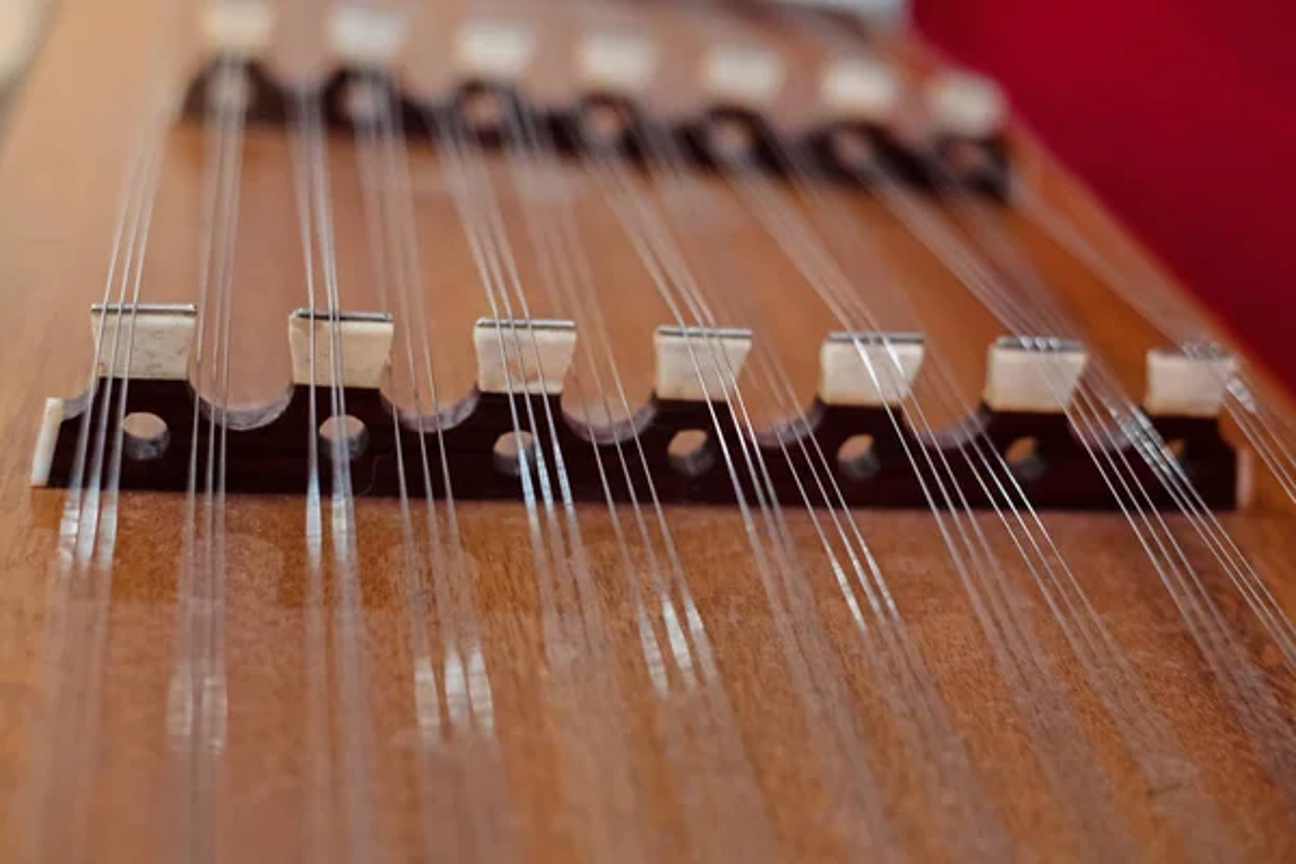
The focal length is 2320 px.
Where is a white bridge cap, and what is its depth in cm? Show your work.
Pixel: (143, 340)
Edges: (98, 340), (193, 338)
Apparent size = √((193 − 98)² + (340 − 338)²) = 95 px
Physical size ≈ 1.7 cm
Depth = focal length × physical size / apparent size = 2320 × 1.7 / 95 = 41.5 cm
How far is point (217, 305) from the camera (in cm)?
48.3
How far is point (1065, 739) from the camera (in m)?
0.386
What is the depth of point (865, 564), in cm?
42.9
